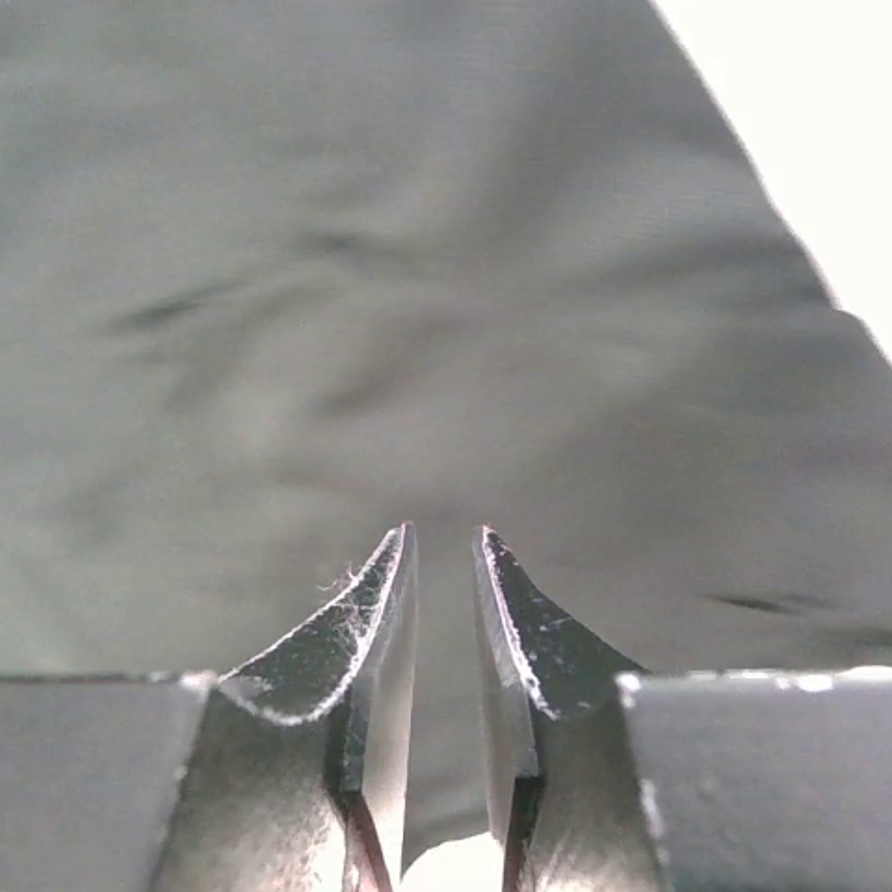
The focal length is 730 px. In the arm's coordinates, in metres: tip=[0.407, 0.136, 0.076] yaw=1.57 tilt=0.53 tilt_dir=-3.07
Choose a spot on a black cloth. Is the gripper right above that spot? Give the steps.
Black cloth: at (242, 287)
Where the gripper would land: (453, 448)
Gap right in the image ≈ -0.057 m
Gap up in the image ≈ 0.045 m
Image right, in the arm's axes = (cos(yaw), sin(yaw)) = (cos(1.57), sin(1.57)) = (0.001, 1.000)
Image up, in the arm's axes = (-sin(yaw), cos(yaw)) = (-1.000, 0.001)
Move = gap right · image right + gap up · image up = -0.057 · (0.001, 1.000) + 0.045 · (-1.000, 0.001) = (-0.045, -0.057) m
New position = tip + move = (0.407, 0.136) + (-0.045, -0.057) = (0.362, 0.079) m
Distance to move = √((-0.045)² + (-0.057)²) = 0.073 m
Lined up (within 0.02 m)? 0.073 ≥ 0.02, so no
